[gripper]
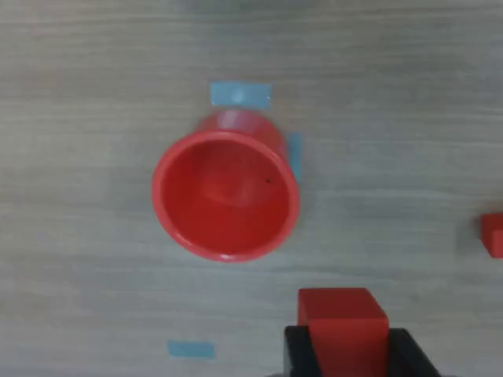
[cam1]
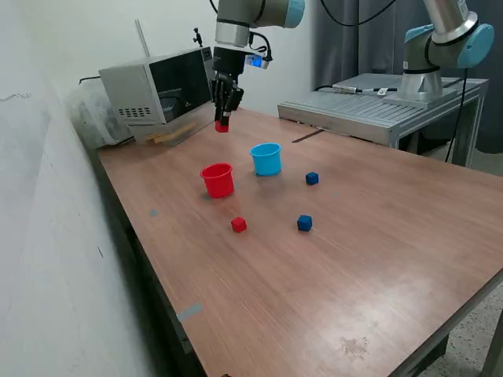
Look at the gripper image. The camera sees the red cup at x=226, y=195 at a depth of 373 millimetres.
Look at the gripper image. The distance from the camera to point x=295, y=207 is 301 millimetres.
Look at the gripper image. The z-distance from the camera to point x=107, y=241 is 420 millimetres.
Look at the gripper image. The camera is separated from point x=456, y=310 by 415 millimetres.
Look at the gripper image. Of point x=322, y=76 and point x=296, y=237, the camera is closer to point x=322, y=76.
